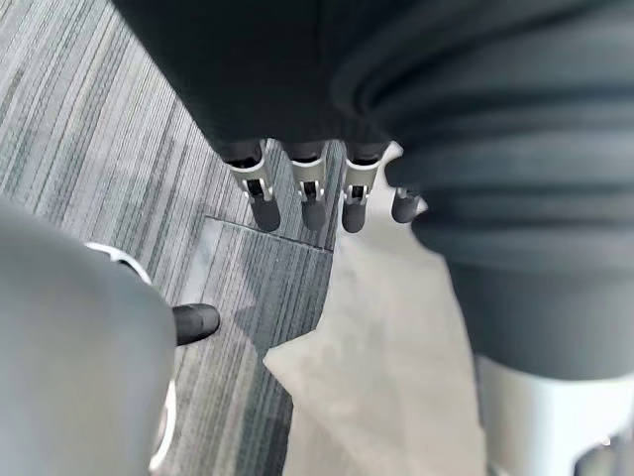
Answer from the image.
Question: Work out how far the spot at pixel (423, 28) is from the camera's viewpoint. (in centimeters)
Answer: 4.8 centimeters

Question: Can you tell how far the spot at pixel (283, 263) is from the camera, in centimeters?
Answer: 58.0 centimeters

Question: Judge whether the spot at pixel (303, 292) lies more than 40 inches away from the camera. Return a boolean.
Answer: false

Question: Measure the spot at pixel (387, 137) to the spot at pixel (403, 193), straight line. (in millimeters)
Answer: 98 millimeters

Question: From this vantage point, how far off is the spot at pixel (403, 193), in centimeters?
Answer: 16.4 centimeters

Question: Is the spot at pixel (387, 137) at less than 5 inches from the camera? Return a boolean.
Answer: true

